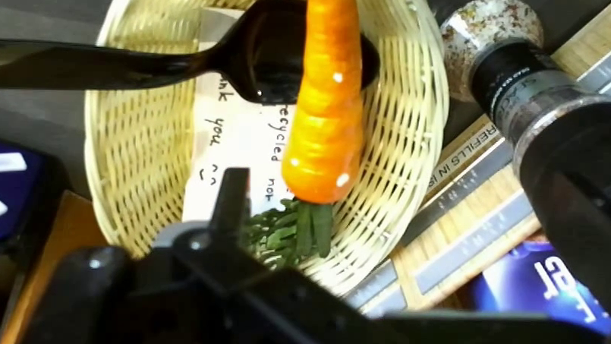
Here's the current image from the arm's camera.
Q: distance camera the handwritten note @ (238, 132)
Answer in cm.
A: 30.4 cm.
Q: What is the Euclidean distance between the black spoon @ (118, 66) and the handwritten note @ (238, 132)? Answer in cm.
A: 9.4 cm.
Q: Let me know the depth of the wicker basket @ (140, 156). Answer in cm.
A: 28.5 cm.
